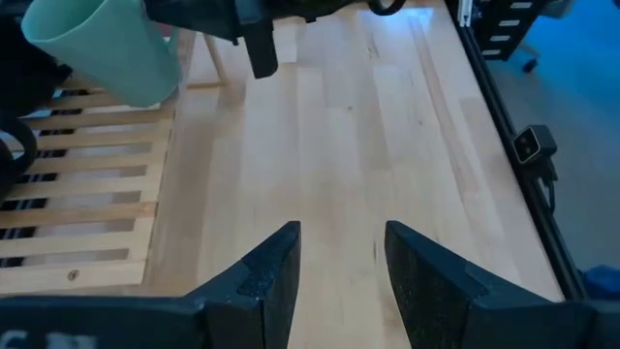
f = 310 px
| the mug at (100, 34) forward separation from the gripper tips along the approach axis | 16.2cm. |
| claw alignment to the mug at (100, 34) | Left by 17.3cm, up by 7.7cm. |
